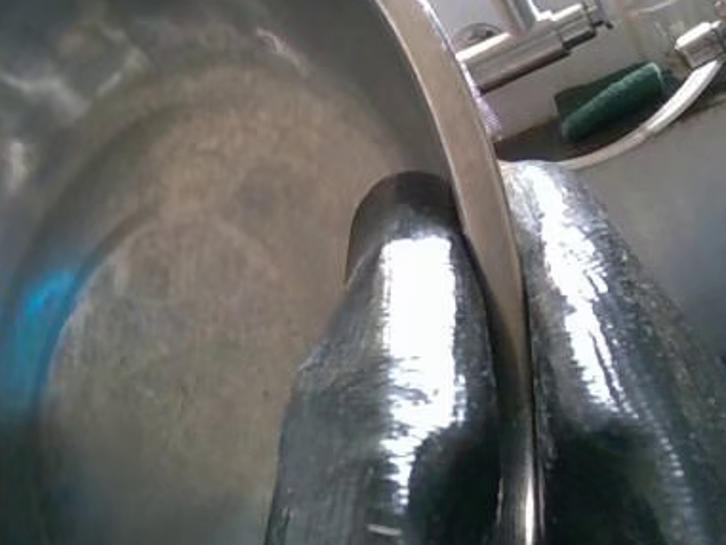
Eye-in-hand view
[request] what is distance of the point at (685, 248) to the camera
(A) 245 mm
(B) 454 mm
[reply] (B) 454 mm
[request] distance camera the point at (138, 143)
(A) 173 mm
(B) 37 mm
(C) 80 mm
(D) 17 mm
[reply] (A) 173 mm
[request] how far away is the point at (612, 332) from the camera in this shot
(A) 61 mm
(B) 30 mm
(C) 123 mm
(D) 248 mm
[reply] (A) 61 mm
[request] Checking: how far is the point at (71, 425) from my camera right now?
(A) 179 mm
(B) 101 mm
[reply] (A) 179 mm
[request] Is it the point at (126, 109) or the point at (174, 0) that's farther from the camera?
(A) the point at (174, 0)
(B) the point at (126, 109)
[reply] (B) the point at (126, 109)
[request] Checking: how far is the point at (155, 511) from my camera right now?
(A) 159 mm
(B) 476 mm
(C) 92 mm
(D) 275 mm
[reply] (A) 159 mm
